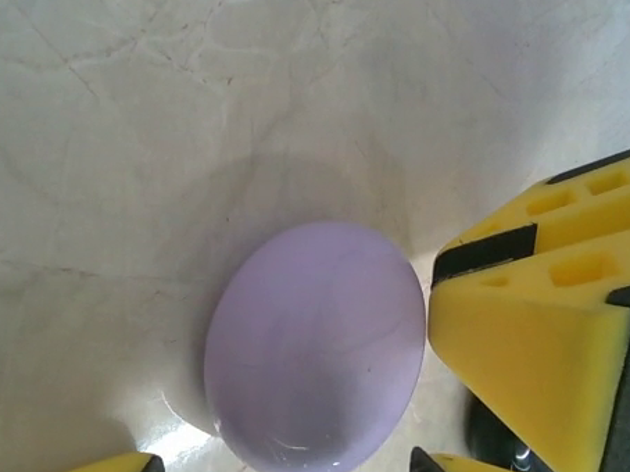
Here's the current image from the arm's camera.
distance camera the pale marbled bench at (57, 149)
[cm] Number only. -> 7.4
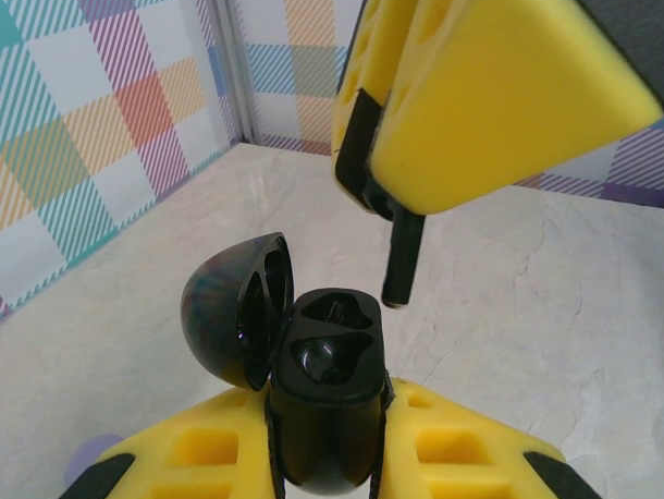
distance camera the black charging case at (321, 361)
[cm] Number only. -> 8.0
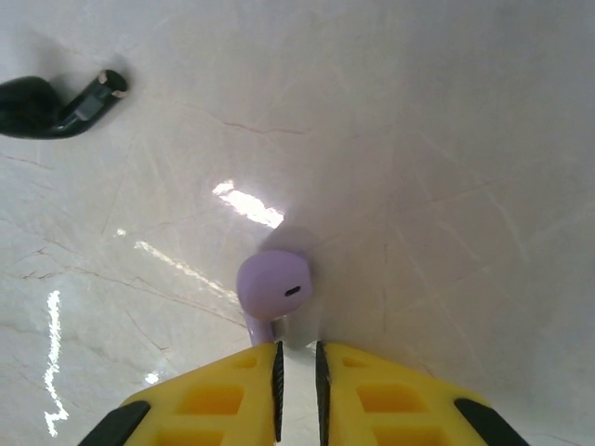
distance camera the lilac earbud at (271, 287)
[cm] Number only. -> 7.7
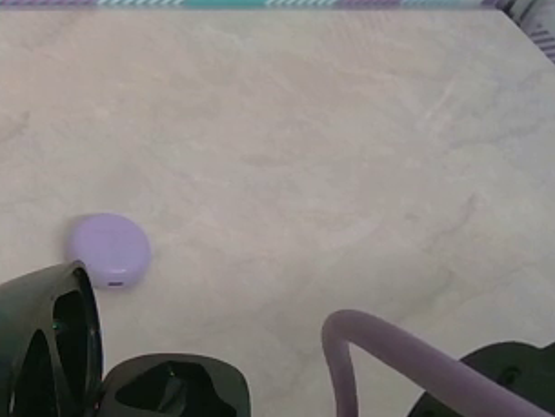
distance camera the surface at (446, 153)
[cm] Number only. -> 63.0
